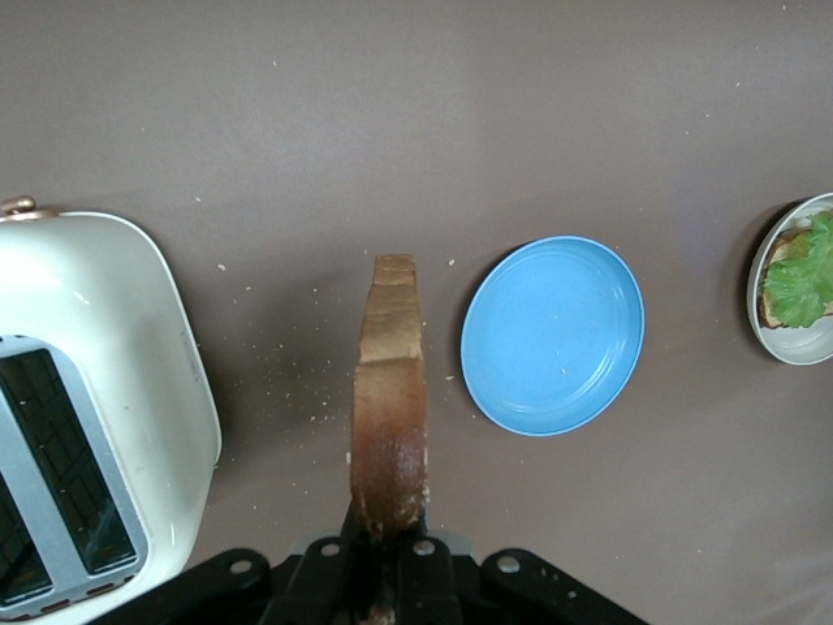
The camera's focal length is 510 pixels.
**Quick check: width of the slice, in cm?**
1.8 centimetres

